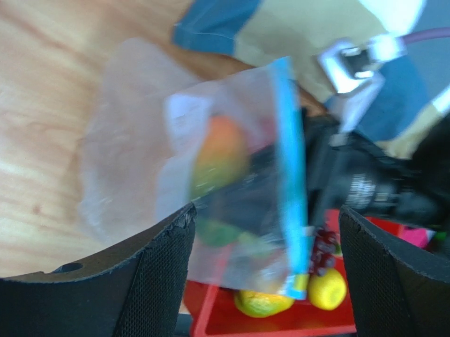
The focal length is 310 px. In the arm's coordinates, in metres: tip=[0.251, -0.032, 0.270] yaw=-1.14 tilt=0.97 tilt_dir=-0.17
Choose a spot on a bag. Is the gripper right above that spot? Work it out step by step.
Bag: at (140, 161)
Spot straight below the gripper: (124, 164)
Error right in the picture: about 0.019 m
Error up in the picture: about 0.002 m
Picture right, in the arm's axes = (cos(yaw), sin(yaw)) = (cos(-1.14), sin(-1.14)) = (0.418, -0.909)
Picture up, in the arm's axes = (-sin(yaw), cos(yaw)) = (0.909, 0.418)
Move = error right * picture right + error up * picture up = 0.019 * (0.418, -0.909) + 0.002 * (0.909, 0.418) = (0.010, -0.016) m
Target = tip + move = (0.251, -0.032) + (0.010, -0.016) = (0.261, -0.048) m
Length of the move = sqrt(0.010^2 + (-0.016)^2) = 0.019 m
Lined up (within 0.02 m)? 0.019 < 0.02, so yes
